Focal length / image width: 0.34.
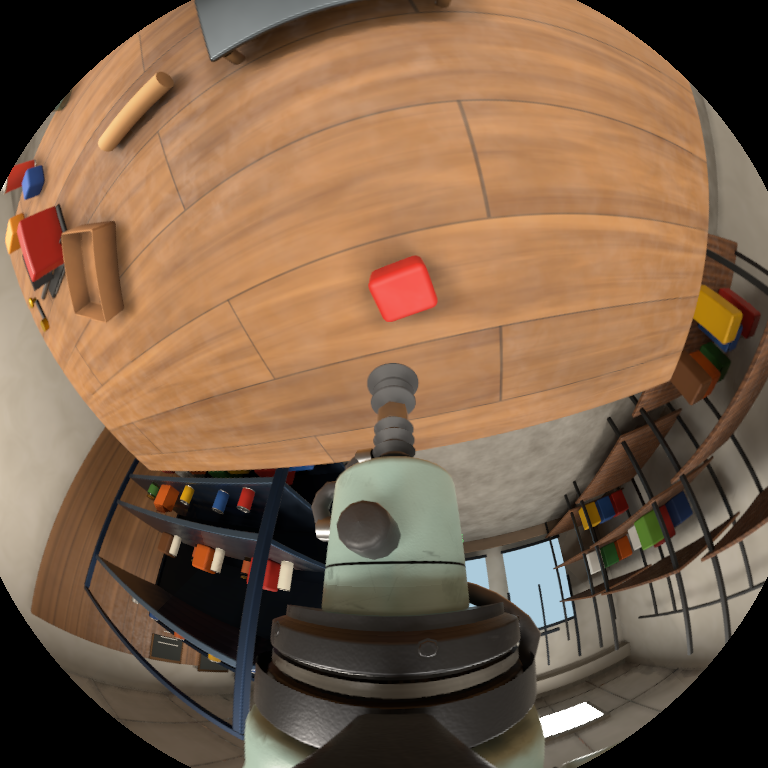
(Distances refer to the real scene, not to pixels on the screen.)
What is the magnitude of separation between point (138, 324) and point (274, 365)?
0.926ft

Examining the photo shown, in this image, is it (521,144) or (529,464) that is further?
(529,464)

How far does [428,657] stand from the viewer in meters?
0.024

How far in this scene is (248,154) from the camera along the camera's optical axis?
0.563 feet

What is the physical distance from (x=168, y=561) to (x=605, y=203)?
11.131ft

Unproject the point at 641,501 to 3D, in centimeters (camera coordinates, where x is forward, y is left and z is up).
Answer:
(176.7, -310.2, -141.5)

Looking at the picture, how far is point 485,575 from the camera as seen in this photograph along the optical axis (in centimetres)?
311.5

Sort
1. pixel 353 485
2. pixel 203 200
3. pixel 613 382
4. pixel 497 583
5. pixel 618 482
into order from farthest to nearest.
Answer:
pixel 497 583 → pixel 618 482 → pixel 613 382 → pixel 203 200 → pixel 353 485

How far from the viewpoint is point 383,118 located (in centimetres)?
15.8

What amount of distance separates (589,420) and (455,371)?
211.3 cm

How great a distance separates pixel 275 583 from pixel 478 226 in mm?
1786

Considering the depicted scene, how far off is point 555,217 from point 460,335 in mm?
198

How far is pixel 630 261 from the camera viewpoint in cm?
22.1

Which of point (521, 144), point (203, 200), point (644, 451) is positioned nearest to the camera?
point (521, 144)

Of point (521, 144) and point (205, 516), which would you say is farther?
point (205, 516)

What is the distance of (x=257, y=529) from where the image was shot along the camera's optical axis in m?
1.688

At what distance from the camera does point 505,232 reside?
0.760 ft

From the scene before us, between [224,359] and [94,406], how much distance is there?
708mm

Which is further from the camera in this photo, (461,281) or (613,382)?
(613,382)

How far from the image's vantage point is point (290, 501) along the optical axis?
4.063ft

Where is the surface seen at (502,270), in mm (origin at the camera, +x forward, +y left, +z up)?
(261, -139, 133)

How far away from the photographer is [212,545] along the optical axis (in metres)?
1.255

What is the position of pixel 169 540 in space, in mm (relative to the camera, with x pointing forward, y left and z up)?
(1367, 1819, -1327)
